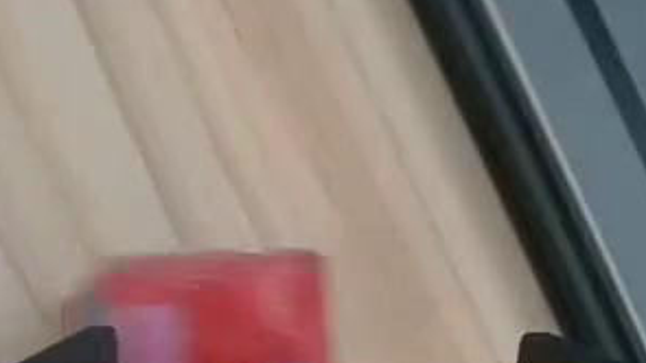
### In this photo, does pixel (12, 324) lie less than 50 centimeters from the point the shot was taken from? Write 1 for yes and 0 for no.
1

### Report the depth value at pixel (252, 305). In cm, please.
roughly 13.0 centimeters

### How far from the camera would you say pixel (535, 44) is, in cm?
roughly 146.5 centimeters

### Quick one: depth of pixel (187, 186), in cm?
roughly 25.4 centimeters

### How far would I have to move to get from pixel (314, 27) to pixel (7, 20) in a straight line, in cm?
roughly 11.6 centimeters

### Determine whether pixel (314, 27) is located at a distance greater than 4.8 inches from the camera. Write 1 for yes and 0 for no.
1

